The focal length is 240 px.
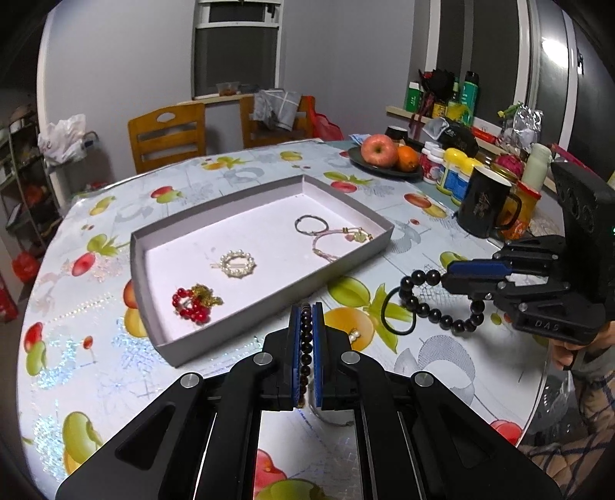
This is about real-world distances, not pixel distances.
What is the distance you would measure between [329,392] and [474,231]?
42.2 centimetres

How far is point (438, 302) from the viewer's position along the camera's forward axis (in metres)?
0.24

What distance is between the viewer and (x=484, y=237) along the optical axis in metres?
0.35

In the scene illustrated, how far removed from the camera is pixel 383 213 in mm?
388

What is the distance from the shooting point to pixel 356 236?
12.42 inches

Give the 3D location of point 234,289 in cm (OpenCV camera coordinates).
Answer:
(-7.8, 3.7, 23.9)

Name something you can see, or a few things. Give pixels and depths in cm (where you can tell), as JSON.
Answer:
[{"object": "thin bead bracelet", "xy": [305, 337]}, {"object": "tray", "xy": [346, 257], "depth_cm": 24.2}]

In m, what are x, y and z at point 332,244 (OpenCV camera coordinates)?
(0.032, -0.013, 0.309)

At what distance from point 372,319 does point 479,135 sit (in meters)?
0.89

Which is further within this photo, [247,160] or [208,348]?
[247,160]

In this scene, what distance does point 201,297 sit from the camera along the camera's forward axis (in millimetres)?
219

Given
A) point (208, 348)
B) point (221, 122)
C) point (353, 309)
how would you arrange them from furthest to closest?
point (221, 122)
point (353, 309)
point (208, 348)

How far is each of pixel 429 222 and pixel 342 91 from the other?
4.217 feet

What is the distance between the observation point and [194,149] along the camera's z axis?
1054 mm

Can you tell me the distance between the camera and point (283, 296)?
20.8cm

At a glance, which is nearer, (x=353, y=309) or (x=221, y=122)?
(x=353, y=309)

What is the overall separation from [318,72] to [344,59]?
198 millimetres

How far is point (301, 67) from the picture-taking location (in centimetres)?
114.1
